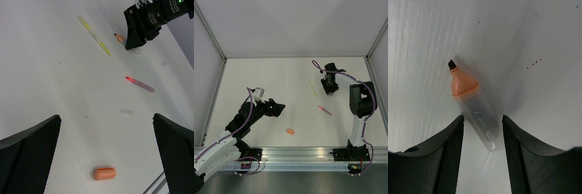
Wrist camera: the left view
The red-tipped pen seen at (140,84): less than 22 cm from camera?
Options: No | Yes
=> No
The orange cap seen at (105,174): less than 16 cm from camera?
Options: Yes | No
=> No
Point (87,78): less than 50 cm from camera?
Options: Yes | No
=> Yes
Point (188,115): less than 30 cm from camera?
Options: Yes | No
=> No
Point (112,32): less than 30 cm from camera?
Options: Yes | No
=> No
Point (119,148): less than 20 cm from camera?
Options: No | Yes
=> No
